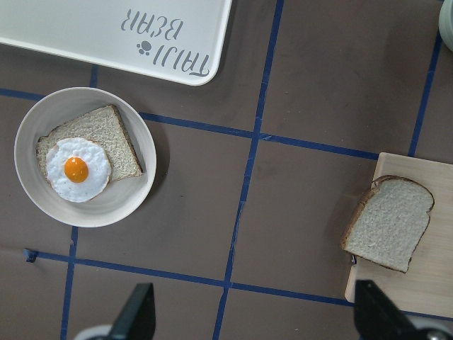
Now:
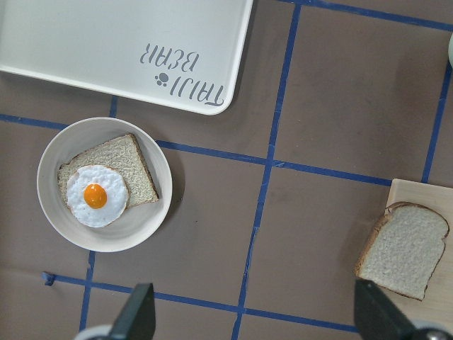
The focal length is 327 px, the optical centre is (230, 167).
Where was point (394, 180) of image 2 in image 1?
[381, 153]
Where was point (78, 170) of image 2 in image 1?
[57, 143]
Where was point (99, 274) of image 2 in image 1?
[82, 250]
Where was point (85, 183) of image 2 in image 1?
[65, 156]
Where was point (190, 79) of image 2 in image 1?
[174, 48]
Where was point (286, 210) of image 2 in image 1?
[273, 184]
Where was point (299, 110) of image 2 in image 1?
[287, 82]
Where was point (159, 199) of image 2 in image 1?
[143, 173]
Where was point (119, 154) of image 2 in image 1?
[101, 126]
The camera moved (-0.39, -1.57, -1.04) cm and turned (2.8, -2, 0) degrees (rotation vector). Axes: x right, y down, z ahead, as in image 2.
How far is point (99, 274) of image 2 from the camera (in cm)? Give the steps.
In image 1: (82, 250)
Lens distortion: small
Corrected for the turn = (82, 250) rotated by (-2.8, 2, 0) degrees = (94, 266)
Disparity in y = 266 - 274 = -8 px, too small to triangulate
Estimated depth: about 52.2 cm
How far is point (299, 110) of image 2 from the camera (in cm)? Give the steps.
In image 1: (287, 82)
Lens distortion: small
Corrected for the turn = (287, 82) rotated by (-2.8, 2, 0) degrees = (298, 98)
Disparity in y = 98 - 110 = -12 px
Pixels from centre = 98 - 167 = -69 px
Depth = (focal length * move down - pixels from centre * move ahead) / disparity = (327 * (-1.57) - (-69) * (-1.04)) / (-12) = (-513.39 - 71.76) / (-12) = -585.15 / (-12) = 48.8 cm
